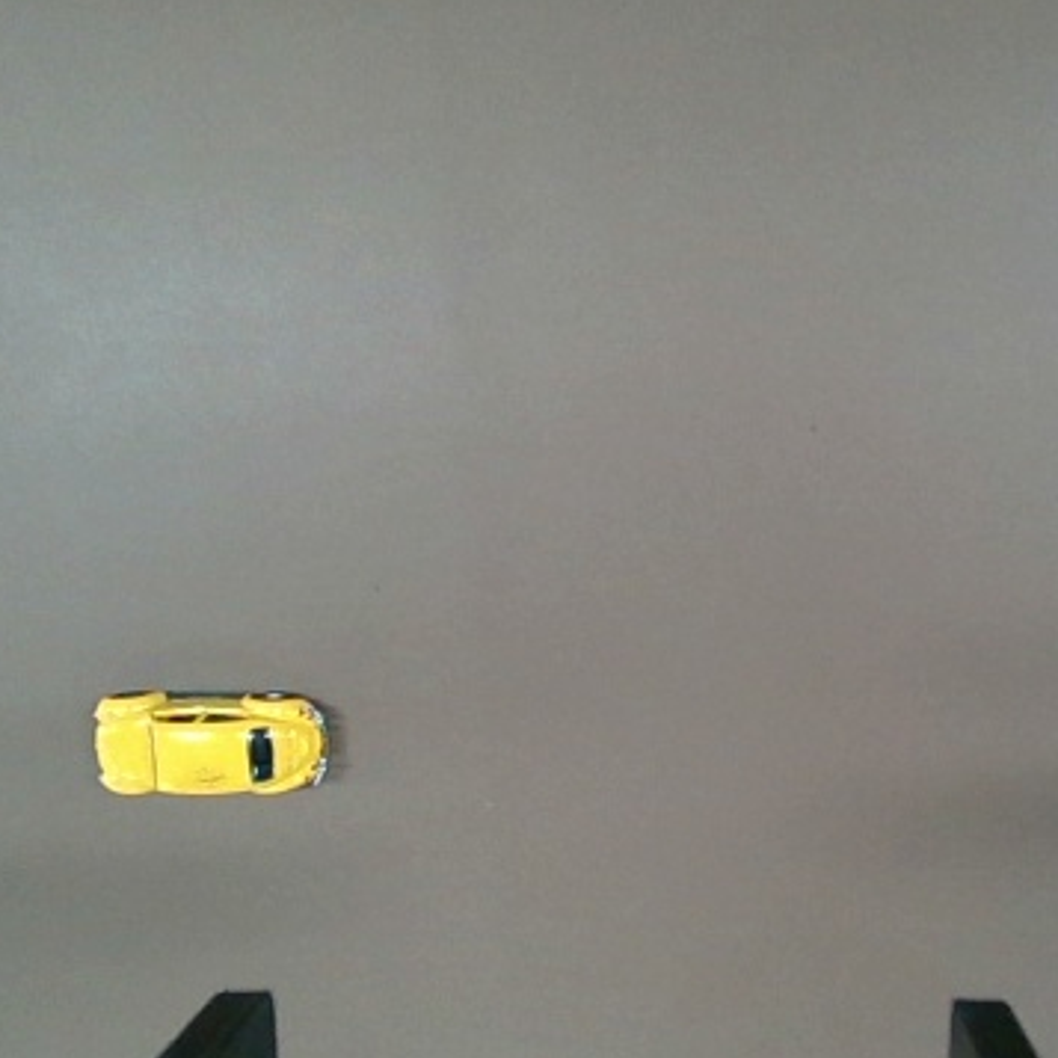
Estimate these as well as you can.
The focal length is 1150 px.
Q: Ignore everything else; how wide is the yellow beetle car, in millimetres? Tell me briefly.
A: The width of the yellow beetle car is 45 mm.
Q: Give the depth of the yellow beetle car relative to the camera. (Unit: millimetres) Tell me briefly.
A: The yellow beetle car has a depth from the camera of 518 mm.
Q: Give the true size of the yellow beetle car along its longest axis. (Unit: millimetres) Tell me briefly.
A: At full length, the yellow beetle car measures close to 104 mm.
